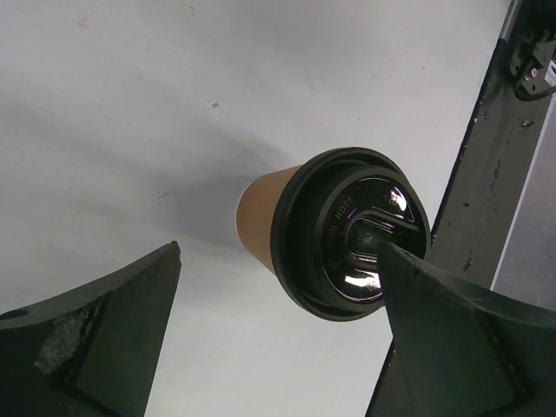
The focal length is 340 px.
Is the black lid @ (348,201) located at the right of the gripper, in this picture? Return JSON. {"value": true}
